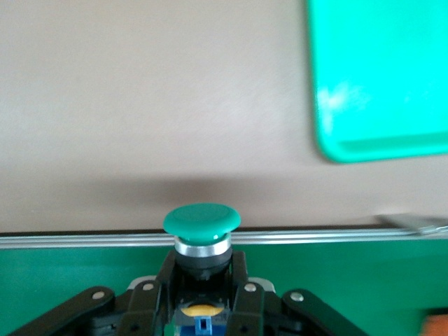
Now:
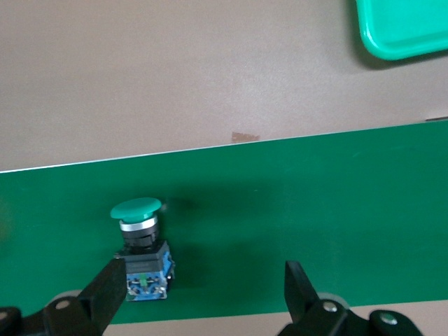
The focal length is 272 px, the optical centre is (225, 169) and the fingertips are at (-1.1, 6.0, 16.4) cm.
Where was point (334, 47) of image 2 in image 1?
[294, 140]
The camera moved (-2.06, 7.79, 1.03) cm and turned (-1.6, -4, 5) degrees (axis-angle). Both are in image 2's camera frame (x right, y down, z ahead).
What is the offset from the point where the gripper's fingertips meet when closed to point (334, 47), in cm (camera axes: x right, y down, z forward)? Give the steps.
Match in image 1: (294, 140)
Lens distortion: small
Without the rotation = (294, 140) rotated by (1.6, 4, -5) degrees = (312, 125)
Disparity in y = 125 - 47 = 78 px
Pixels from centre = 125 - 169 = -44 px
Depth = (focal length * move down - pixels from centre * move ahead) / disparity = (272 * 7.79 - (-44) * 1.03) / 78 = (2118.88 - (-45.32)) / 78 = 2164.2 / 78 = 27.7 cm
Right of the camera ~ 11.3 cm
Down from the camera ~ -12.5 cm
Offset = (right, down, depth) - fingertips = (11.3, -12.5, 27.7) - (-1.1, 6.0, 16.4) = (12.4, -18.5, 11.3) cm
Between the fingers? no
